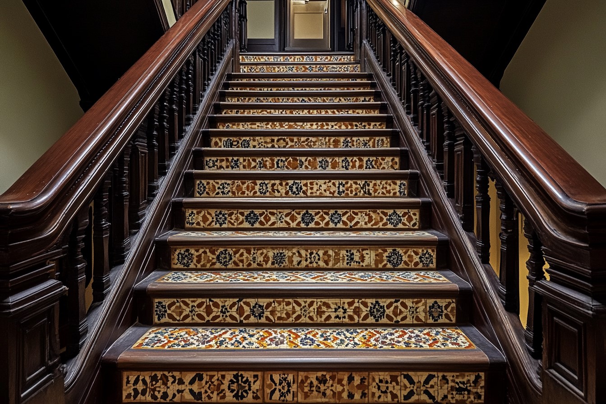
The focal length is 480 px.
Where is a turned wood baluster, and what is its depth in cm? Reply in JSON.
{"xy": [76, 285], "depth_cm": 174.7}
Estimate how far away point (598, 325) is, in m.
1.38
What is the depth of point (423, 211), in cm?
271.6
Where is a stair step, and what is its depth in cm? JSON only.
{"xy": [303, 297], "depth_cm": 215.0}
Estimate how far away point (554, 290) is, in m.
1.50
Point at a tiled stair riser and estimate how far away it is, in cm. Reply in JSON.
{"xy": [306, 309], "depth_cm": 215.6}
